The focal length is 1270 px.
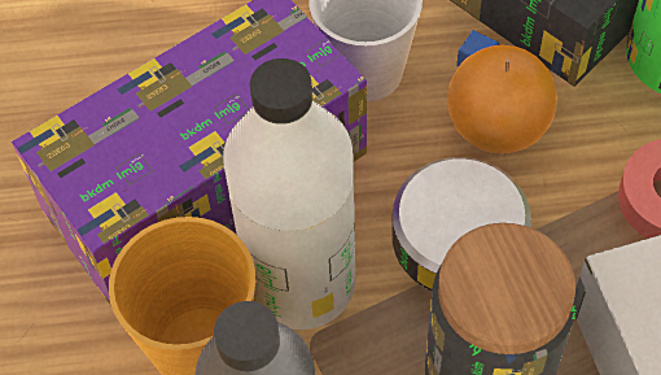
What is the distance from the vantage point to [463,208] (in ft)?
2.55

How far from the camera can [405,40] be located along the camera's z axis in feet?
2.64

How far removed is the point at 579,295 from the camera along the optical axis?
75.4cm

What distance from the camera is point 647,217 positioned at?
0.79 metres

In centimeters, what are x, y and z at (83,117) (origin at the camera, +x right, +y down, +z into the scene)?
(-14.7, -4.2, 75.9)

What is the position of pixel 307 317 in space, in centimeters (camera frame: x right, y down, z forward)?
(-1.4, 7.8, 76.4)

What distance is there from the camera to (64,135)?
75.3 centimetres

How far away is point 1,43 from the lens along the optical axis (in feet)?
2.94

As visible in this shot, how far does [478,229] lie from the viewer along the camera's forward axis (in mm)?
665

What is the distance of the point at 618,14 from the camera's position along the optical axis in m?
0.84

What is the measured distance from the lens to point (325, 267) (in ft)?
2.35
